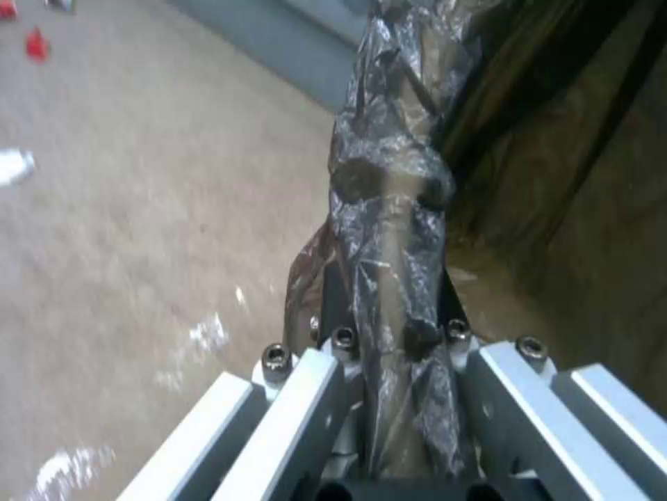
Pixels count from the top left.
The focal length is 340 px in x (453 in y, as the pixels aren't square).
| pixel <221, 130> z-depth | 86.4 centimeters |
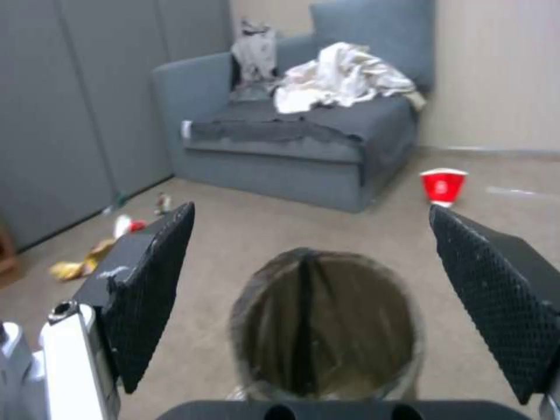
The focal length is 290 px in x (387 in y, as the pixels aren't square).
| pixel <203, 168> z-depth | 174.4 centimeters |
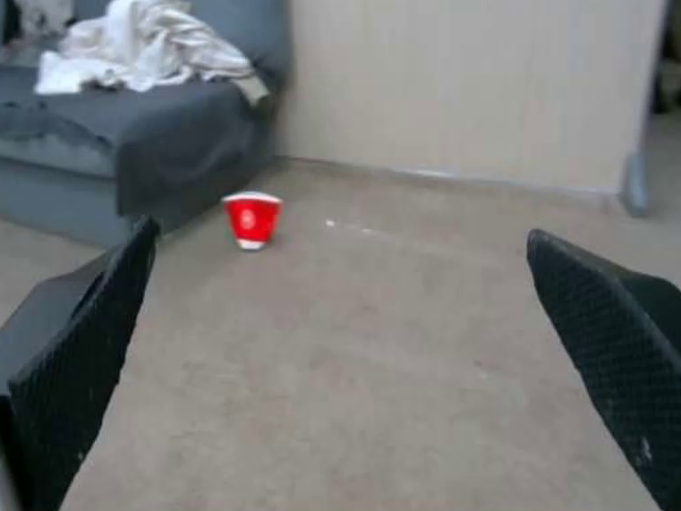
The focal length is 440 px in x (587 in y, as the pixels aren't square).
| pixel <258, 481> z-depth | 60.4 centimeters |
